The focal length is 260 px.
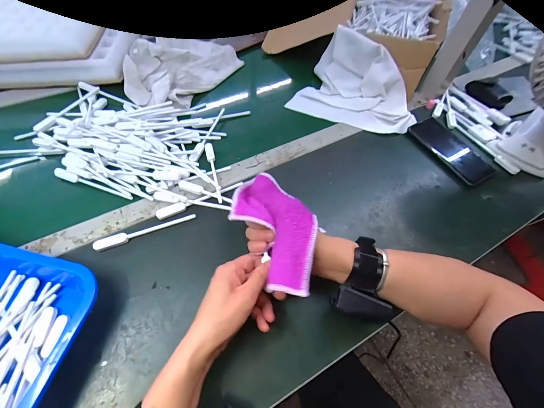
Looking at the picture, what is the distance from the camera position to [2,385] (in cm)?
27.6

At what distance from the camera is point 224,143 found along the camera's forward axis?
504 mm

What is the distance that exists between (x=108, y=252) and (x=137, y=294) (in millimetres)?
79

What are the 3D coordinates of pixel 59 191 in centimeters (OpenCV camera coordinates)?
(-36.0, -2.1, 43.5)

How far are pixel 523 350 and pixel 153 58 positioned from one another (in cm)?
78.2

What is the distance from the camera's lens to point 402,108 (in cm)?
53.4

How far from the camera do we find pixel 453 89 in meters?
0.581

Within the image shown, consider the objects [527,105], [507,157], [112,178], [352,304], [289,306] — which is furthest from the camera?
[527,105]

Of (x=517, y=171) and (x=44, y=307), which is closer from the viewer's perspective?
(x=44, y=307)

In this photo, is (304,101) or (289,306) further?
(304,101)

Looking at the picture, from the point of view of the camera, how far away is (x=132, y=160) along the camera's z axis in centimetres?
44.4

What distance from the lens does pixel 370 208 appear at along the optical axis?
0.431 m

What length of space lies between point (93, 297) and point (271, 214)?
234mm

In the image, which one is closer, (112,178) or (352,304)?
(352,304)

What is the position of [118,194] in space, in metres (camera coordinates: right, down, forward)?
(-0.252, -0.016, 0.423)

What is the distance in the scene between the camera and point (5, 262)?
0.337 meters

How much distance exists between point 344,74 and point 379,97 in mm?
92

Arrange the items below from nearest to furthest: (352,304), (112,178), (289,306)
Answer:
(352,304), (289,306), (112,178)

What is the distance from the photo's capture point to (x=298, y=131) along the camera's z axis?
0.520 meters

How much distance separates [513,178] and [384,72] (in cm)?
31.7

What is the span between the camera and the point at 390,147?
1.636ft

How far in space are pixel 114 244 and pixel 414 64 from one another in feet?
2.148

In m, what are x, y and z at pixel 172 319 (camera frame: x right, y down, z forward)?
(-0.129, 0.150, 0.334)
